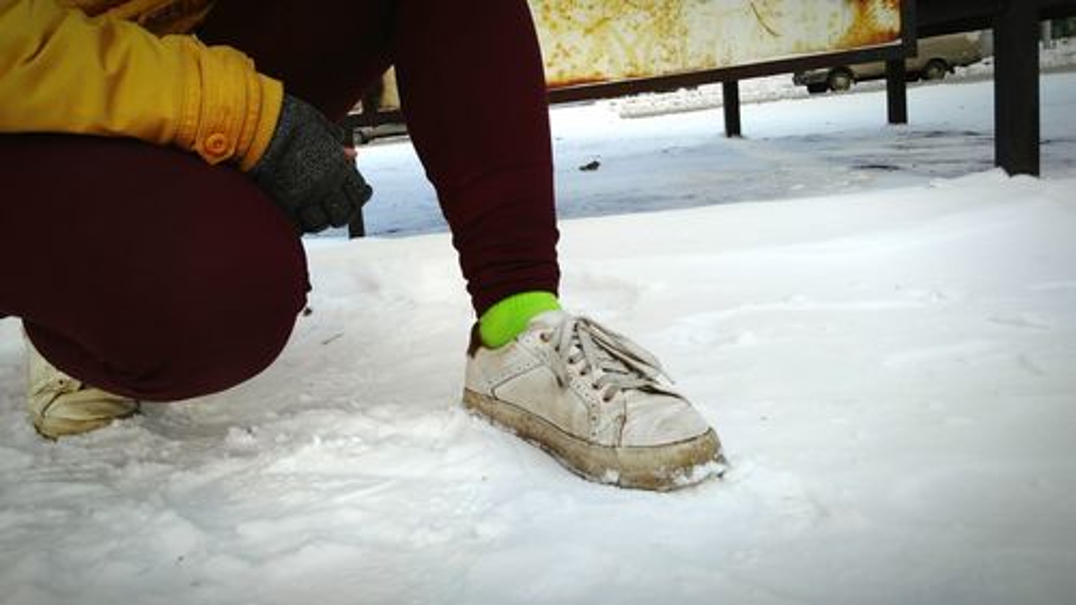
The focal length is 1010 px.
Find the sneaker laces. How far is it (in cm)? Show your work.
Position in the image: (603, 358)
Edge pixels: (549, 334), (670, 392)
Size in pixels = sqrt((670 - 549)^2 + (392 - 334)^2) = 134 px
Physical size ≈ 12.0 cm
Depth = focal length * physical size / size in pixels = 1010 * 12.0 / 134 = 90.4 cm
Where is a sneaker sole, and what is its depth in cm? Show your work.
Position in the image: (610, 457)
Edge pixels: (463, 403), (721, 474)
Size in pixels = sqrt((721 - 463)^2 + (474 - 403)^2) = 268 px
Physical size ≈ 22.4 cm
Depth = focal length * physical size / size in pixels = 1010 * 22.4 / 268 = 84.4 cm
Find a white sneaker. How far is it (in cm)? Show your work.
Position in the image: (592, 405)
Edge pixels: (472, 345), (721, 468)
Size in pixels = sqrt((721 - 472)^2 + (468 - 345)^2) = 278 px
Physical size ≈ 24.6 cm
Depth = focal length * physical size / size in pixels = 1010 * 24.6 / 278 = 89.4 cm
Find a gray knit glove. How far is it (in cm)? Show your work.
Position in the image: (310, 171)
Edge pixels: (285, 95), (334, 224)
Size in pixels = sqrt((334 - 285)^2 + (224 - 95)^2) = 138 px
Physical size ≈ 11.3 cm
Depth = focal length * physical size / size in pixels = 1010 * 11.3 / 138 = 82.7 cm
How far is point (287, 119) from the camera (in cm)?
80.2
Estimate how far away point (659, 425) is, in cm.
84.7
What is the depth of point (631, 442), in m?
0.847
